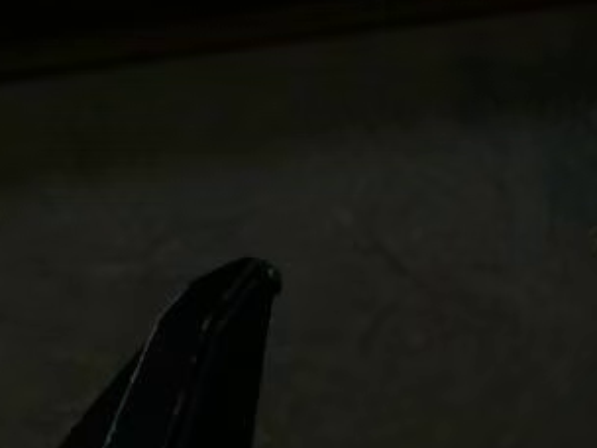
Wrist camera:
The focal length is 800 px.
Compute the depth of point [152, 120] in camera coordinates. Report lengths in cm.

27.6cm

Along the viewing direction, how far away is point [405, 248]? Report lengths in cm.

30.8cm

Find the distance between point [450, 405] and the camera. Report lengths in cm.

36.7cm

Is point [160, 144] or is point [315, 429] the farther one from the camera?

point [315, 429]

Say whether point [54, 230] is located less than 20cm from the camera that shot this. Return a boolean.

false

What is the distance between the camera and point [381, 266]? Report lengths in cm.

31.4cm

Not the pixel distance, the real one: how far is point [152, 120] from point [450, 405]? Report lengths in cm.

19.0cm

